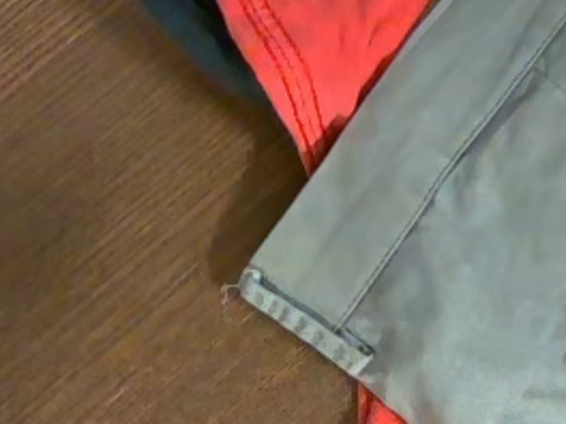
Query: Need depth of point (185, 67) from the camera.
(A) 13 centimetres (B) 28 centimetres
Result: B
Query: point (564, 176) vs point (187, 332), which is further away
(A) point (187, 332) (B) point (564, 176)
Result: A
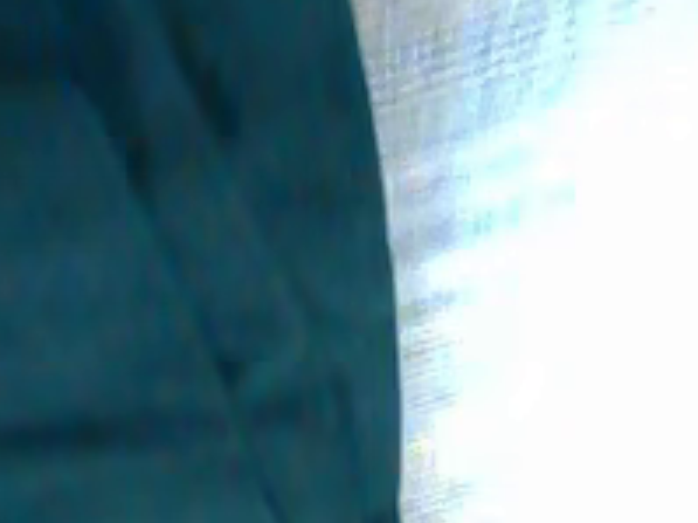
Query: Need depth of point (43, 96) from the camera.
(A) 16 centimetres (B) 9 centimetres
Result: A
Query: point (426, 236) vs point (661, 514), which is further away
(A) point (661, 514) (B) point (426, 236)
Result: A
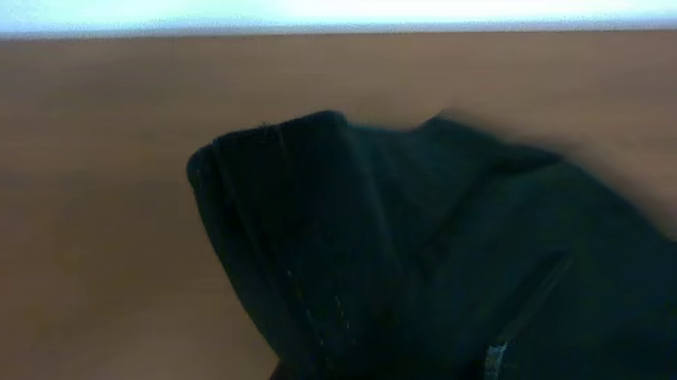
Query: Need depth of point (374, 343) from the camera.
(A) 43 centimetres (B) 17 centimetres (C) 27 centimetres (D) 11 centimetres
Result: C
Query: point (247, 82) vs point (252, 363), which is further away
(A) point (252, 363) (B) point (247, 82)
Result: B
